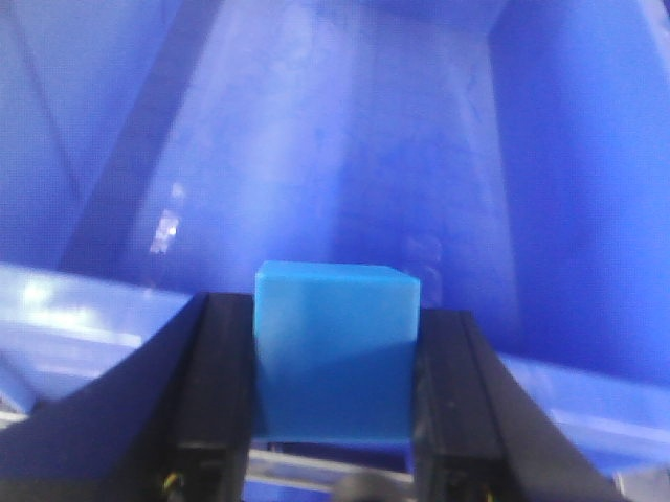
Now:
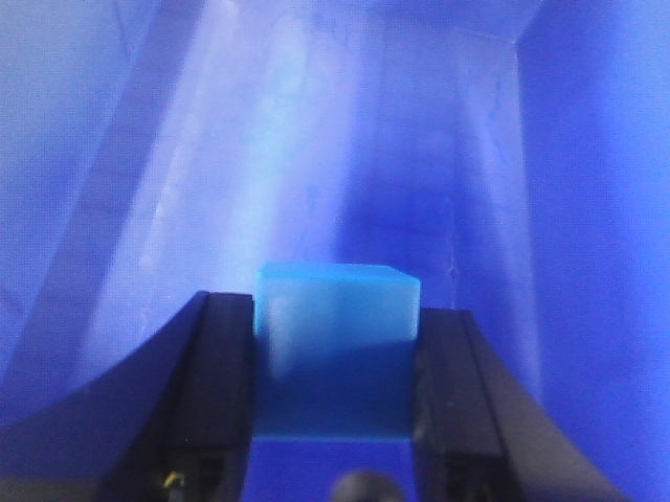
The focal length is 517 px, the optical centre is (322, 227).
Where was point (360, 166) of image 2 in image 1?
[358, 118]
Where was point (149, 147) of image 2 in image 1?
[182, 93]
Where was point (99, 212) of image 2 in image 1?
[142, 137]
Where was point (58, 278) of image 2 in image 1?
[108, 183]
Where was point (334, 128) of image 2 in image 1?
[336, 88]
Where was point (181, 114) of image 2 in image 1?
[208, 70]
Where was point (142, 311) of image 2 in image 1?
[179, 211]
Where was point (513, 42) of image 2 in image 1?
[484, 35]
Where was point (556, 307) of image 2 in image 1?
[523, 222]
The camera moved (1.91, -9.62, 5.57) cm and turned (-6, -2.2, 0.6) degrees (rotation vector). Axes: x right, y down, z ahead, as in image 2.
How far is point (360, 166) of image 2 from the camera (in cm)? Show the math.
Same point in image 1: (358, 118)
Lens distortion: small
Corrected for the turn = (358, 118) rotated by (6, 2.2, -0.6) degrees = (378, 59)
Parallax in y = 59 − 166 = -107 px
Pixels from centre = 59 − 227 = -168 px
Depth = (focal length × move down − pixels from centre × move ahead) ÷ parallax = (517 × (-9.62) − (-168) × 5.57) ÷ (-107) = (-4973.54 − (-935.76)) ÷ (-107) = -4037.78 ÷ (-107) = 37.7 cm
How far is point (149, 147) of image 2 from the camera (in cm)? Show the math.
Same point in image 1: (182, 93)
Lens distortion: small
Corrected for the turn = (182, 93) rotated by (6, 2.2, -0.6) degrees = (197, 36)
Parallax in y = 36 − 147 = -111 px
Pixels from centre = 36 − 227 = -191 px
Depth = (focal length × move down − pixels from centre × move ahead) ÷ parallax = (517 × (-9.62) − (-191) × 5.57) ÷ (-111) = (-4973.54 − (-1063.87)) ÷ (-111) = -3909.67 ÷ (-111) = 35.2 cm
